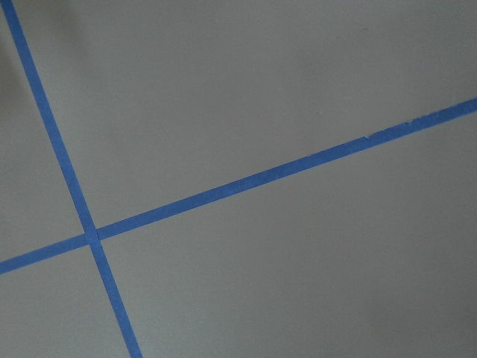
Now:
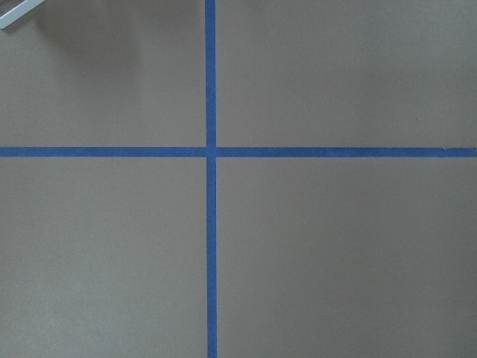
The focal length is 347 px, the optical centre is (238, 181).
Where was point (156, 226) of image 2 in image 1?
[64, 339]
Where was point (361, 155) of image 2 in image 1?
[266, 181]
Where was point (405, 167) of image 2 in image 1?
[326, 176]
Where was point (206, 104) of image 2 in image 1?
[67, 184]
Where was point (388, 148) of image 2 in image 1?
[296, 161]
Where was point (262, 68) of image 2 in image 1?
[113, 121]
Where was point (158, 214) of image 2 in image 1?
[61, 325]
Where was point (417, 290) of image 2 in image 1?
[399, 320]
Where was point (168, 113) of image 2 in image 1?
[31, 209]
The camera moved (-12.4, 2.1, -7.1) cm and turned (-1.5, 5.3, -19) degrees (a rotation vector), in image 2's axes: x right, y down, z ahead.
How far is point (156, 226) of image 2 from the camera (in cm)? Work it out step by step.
In image 1: (64, 339)
Lens distortion: small
With the camera's turn undone = (64, 339) rotated by (1.5, -5.3, 19) degrees = (-20, 264)
Shift in x = -20 - 156 = -176 px
Pixels from centre = -20 - 238 = -258 px
Depth = (focal length * move right - pixels from centre * move ahead) / shift = (347 * (-12.4) - (-258) * (-7.1)) / (-176) = (-4302.8 - 1831.8) / (-176) = -6134.6 / (-176) = 34.9 cm
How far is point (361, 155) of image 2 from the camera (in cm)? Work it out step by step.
In image 1: (266, 181)
Lens distortion: small
With the camera's turn undone = (266, 181) rotated by (1.5, -5.3, 19) degrees = (234, 176)
Shift in x = 234 - 361 = -127 px
Pixels from centre = 234 - 238 = -4 px
Depth = (focal length * move right - pixels from centre * move ahead) / shift = (347 * (-12.4) - (-4) * (-7.1)) / (-127) = (-4302.8 - 28.4) / (-127) = -4331.2 / (-127) = 34.1 cm
